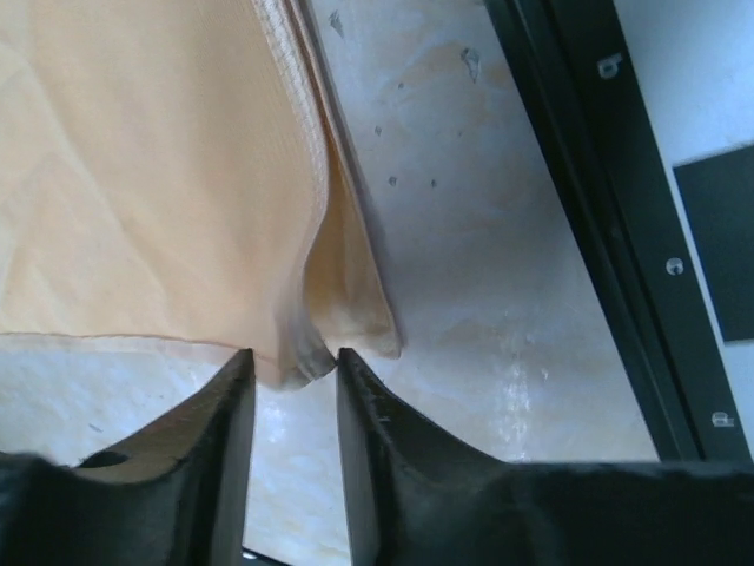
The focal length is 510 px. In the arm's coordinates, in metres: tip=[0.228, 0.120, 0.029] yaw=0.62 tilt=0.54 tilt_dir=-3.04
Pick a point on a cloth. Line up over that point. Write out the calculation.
Cloth: at (83, 188)
Spot straight below the gripper: (309, 340)
Error right in the image ~ -0.092 m
Error up in the image ~ 0.028 m
Image right, in the arm's axes = (cos(yaw), sin(yaw)) = (cos(0.62), sin(0.62)) = (0.814, 0.581)
Image up, in the arm's axes = (-sin(yaw), cos(yaw)) = (-0.581, 0.814)
Move = error right * image right + error up * image up = -0.092 * (0.814, 0.581) + 0.028 * (-0.581, 0.814) = (-0.091, -0.031) m
New position = tip + move = (0.228, 0.120) + (-0.091, -0.031) = (0.137, 0.089) m
Length of the move = sqrt((-0.091)**2 + (-0.031)**2) = 0.096 m
Lined up before moving (within 0.02 m)? 0.096 >= 0.02, so no
